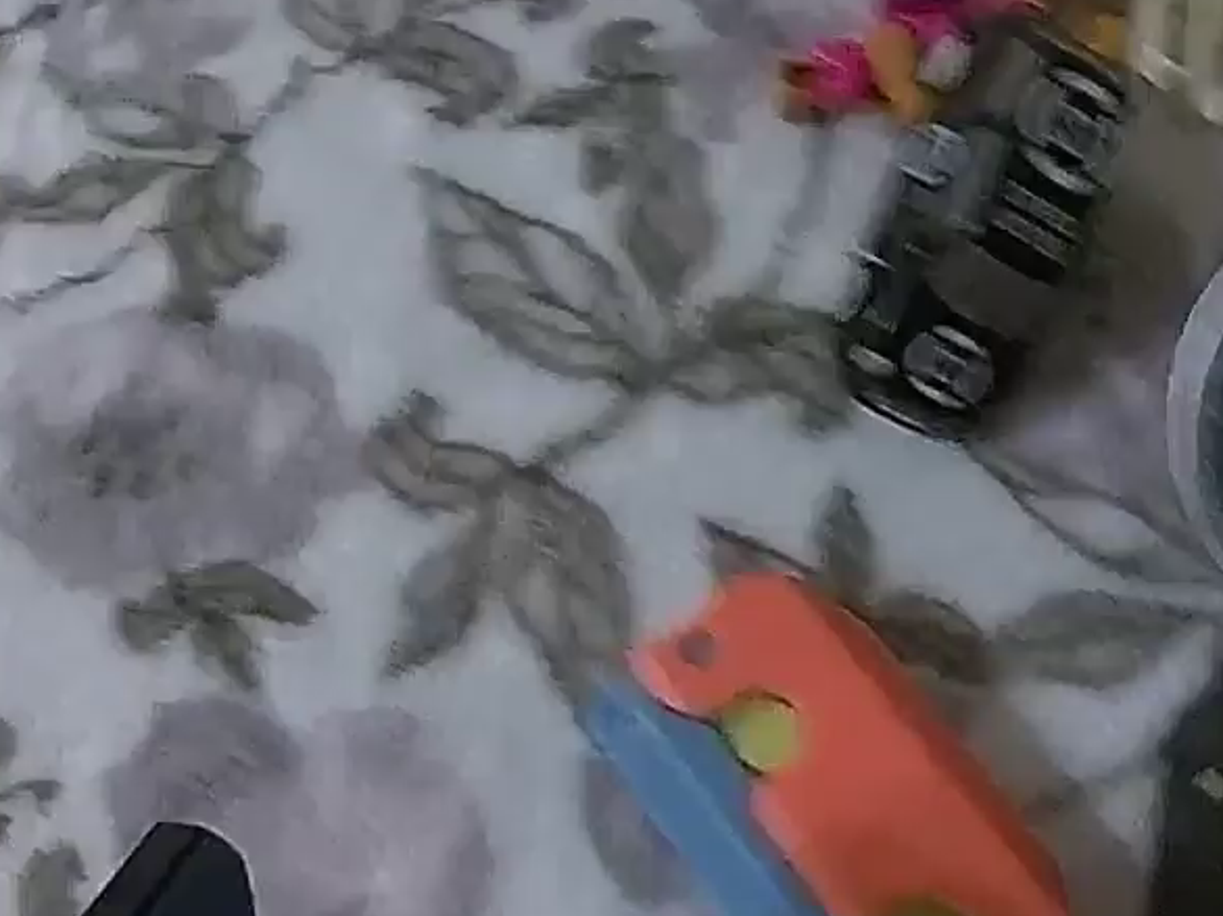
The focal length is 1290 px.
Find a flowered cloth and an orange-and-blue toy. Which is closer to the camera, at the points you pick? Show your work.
Flowered cloth: pixel (88, 236), depth ≈ 23.1 cm
Orange-and-blue toy: pixel (773, 745), depth ≈ 17.7 cm
Depths: 17.7 < 23.1
Closer to the camera: orange-and-blue toy
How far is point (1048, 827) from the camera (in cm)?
19.1
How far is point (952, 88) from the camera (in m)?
0.207
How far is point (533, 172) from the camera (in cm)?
23.8
